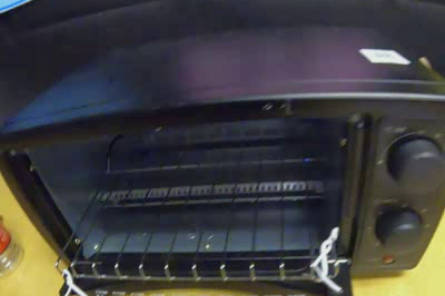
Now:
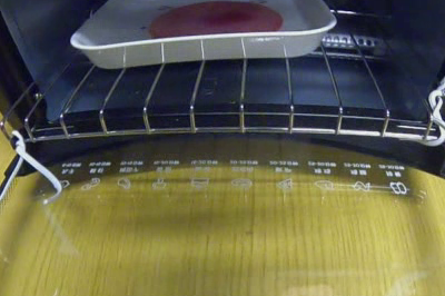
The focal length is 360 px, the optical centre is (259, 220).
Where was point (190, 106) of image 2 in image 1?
[172, 257]
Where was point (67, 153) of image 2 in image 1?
[98, 283]
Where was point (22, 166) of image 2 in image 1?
[71, 290]
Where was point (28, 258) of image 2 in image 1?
out of view
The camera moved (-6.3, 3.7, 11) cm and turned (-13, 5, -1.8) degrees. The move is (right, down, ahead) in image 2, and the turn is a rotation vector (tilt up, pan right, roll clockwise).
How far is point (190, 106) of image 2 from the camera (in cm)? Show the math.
Same point in image 1: (172, 257)
Lens distortion: too large to triangulate
Depth ≈ 18.3 cm
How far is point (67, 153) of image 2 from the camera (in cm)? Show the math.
Same point in image 1: (98, 283)
Lens distortion: too large to triangulate
Depth ≈ 20.2 cm
